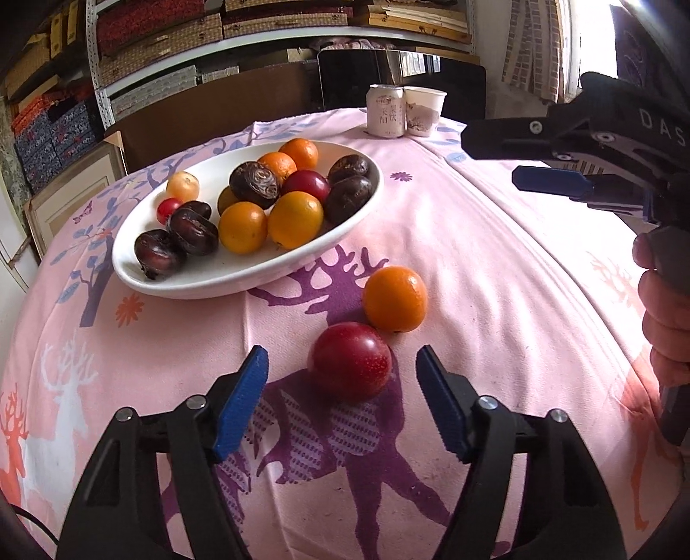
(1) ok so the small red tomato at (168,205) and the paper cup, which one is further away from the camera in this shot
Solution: the paper cup
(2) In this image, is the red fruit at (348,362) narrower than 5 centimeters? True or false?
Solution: true
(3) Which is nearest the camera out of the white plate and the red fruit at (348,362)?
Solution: the red fruit
